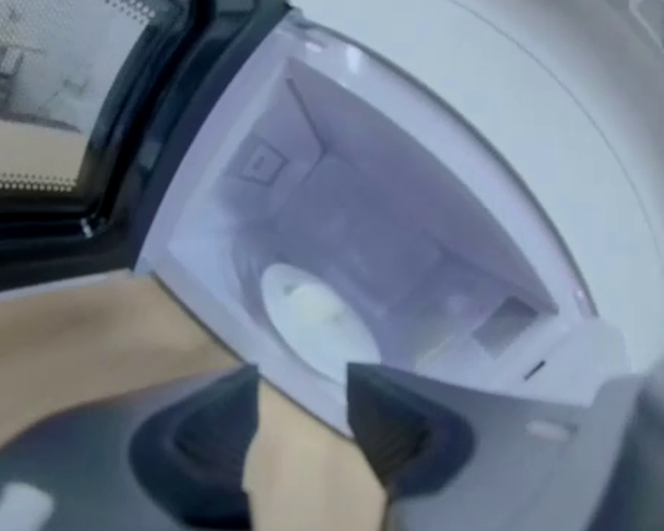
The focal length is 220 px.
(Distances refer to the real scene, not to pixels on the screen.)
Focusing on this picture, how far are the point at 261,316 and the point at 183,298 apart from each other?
0.233 feet

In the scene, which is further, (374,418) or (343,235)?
(343,235)

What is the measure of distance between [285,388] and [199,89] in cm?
23.2

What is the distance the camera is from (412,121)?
0.383 ft

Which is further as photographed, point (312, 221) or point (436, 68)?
point (312, 221)

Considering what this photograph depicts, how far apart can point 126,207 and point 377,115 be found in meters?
0.181

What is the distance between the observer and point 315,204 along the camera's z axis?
389mm

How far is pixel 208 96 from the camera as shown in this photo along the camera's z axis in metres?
0.106

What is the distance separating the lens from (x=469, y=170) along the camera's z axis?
0.120 meters

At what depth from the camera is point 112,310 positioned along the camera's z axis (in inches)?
4.71

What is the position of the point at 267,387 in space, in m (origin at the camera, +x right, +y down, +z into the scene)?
(-0.055, 0.110, 0.180)

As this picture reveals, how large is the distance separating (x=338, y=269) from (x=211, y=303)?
27.4cm

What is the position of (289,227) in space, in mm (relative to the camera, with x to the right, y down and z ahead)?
(-77, -70, 401)

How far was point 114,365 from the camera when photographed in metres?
0.098

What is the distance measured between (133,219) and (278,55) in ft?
0.508

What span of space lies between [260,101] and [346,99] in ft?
0.195

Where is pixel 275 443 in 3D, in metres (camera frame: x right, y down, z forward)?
(-0.039, 0.138, 0.143)

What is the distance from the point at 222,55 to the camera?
0.298 feet

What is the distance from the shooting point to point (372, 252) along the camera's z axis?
40.4 cm

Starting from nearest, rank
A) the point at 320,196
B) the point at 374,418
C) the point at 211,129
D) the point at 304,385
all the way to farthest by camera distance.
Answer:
the point at 374,418 < the point at 211,129 < the point at 304,385 < the point at 320,196

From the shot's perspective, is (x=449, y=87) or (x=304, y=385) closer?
(x=449, y=87)

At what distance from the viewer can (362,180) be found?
0.372 m

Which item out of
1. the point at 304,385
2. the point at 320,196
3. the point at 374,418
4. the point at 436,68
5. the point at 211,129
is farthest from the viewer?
the point at 320,196
